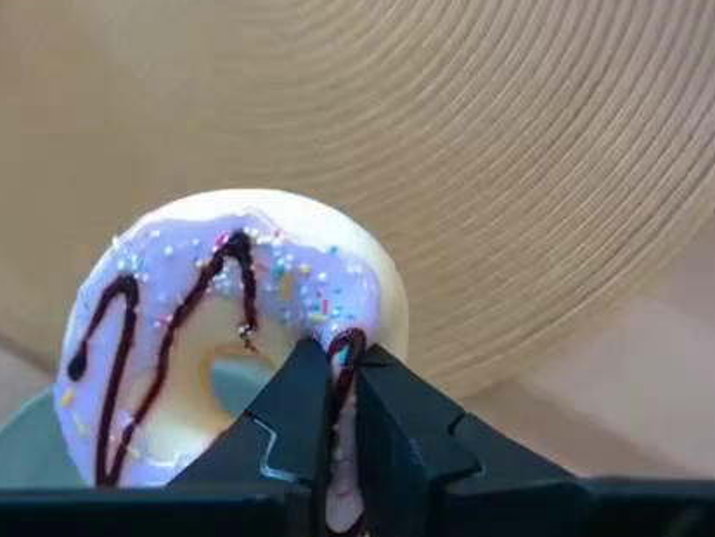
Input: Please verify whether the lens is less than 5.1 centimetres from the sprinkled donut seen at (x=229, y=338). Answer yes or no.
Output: No
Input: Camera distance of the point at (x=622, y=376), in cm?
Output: Approx. 20.3 centimetres
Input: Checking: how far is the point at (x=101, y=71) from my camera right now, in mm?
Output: Approx. 201 millimetres
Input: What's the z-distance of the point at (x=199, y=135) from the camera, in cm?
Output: Approx. 20.1 centimetres
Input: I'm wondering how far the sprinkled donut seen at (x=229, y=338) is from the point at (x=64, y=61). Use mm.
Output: Approx. 150 millimetres
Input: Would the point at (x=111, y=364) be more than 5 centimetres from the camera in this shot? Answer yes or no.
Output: Yes
